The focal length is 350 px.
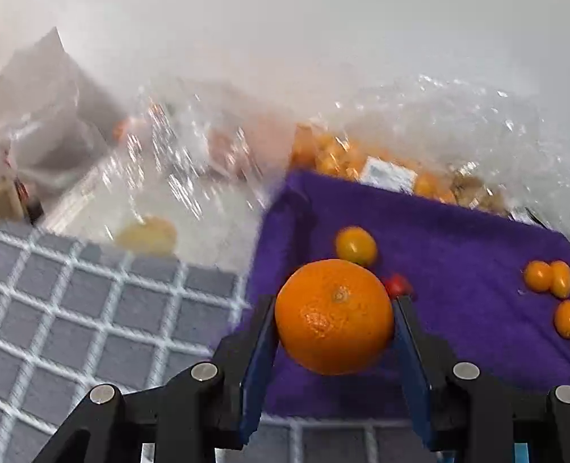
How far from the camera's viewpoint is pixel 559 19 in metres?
0.30

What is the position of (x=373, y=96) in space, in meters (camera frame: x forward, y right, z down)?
(0.369, 0.099, -0.155)

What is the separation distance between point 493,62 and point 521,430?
0.46 meters

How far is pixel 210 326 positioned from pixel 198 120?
200 mm

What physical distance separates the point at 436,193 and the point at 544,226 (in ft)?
0.50

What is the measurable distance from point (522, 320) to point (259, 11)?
45.5cm

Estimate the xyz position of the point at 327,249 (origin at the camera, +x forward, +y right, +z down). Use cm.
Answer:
(28.9, 3.5, 1.5)

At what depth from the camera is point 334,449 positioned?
0.17 m

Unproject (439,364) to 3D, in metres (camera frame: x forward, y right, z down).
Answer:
(0.078, 0.038, 0.034)

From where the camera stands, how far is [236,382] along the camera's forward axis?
0.08 m

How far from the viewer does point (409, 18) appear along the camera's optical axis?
357mm

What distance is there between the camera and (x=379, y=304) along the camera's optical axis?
0.10 meters

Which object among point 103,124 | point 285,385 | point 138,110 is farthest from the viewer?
point 103,124

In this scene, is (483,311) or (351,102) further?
(351,102)

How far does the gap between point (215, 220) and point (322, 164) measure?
152mm

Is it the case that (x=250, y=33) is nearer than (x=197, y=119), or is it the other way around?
(x=197, y=119)

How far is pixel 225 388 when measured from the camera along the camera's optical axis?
0.08 m

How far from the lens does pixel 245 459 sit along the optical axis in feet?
0.50

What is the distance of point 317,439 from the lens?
0.554ft

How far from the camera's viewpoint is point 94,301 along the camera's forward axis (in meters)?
0.21

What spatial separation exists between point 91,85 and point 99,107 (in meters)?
0.04

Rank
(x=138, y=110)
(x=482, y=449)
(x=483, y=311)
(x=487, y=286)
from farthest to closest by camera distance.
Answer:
(x=138, y=110)
(x=487, y=286)
(x=483, y=311)
(x=482, y=449)

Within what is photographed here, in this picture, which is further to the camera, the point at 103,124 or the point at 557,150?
the point at 103,124
